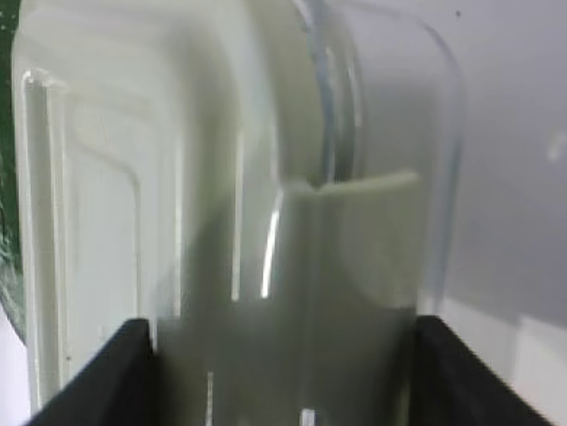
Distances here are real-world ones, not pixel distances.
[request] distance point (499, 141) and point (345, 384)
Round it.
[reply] 0.06 meters
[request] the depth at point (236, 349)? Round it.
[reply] 0.10 meters
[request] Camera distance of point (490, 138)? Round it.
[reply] 0.13 meters
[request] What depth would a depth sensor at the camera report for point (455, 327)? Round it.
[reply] 0.14 meters
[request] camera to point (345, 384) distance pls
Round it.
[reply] 0.10 meters
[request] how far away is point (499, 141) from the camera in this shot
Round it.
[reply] 0.13 meters
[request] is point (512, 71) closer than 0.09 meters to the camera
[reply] No
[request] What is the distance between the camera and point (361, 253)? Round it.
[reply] 0.10 meters
